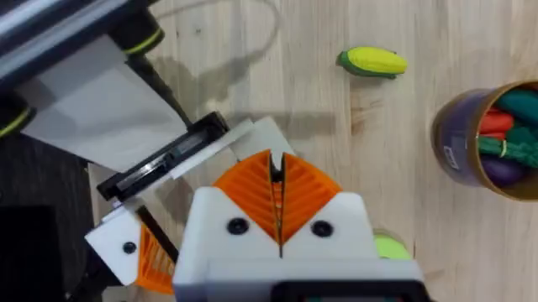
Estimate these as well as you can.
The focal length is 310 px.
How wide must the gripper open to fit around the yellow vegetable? About 3.7 cm, judging by the image.
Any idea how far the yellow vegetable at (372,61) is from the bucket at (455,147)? It comes to 14.7 cm.
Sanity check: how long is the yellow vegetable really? around 9.0 cm
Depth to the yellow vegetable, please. I'd say 39.2 cm.
